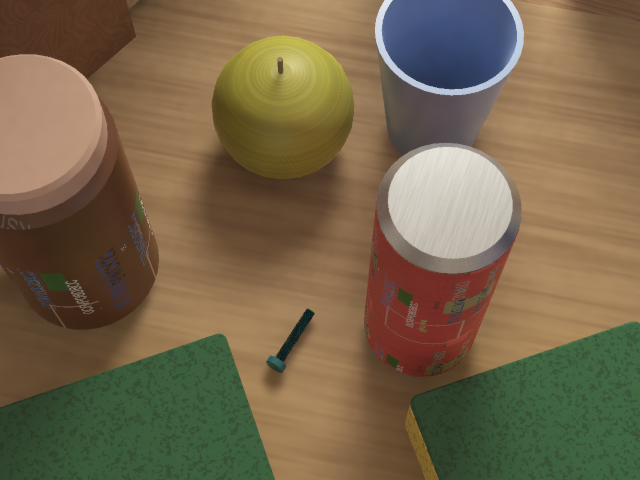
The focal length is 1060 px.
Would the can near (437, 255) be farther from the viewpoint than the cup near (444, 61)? no
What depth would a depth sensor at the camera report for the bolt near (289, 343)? 49.4cm
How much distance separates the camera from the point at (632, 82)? 56.0cm
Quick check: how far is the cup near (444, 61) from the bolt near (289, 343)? 16.3cm
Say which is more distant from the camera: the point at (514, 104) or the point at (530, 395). the point at (514, 104)
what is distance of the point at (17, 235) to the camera 40.0cm
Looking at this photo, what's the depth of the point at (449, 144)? 39.5cm
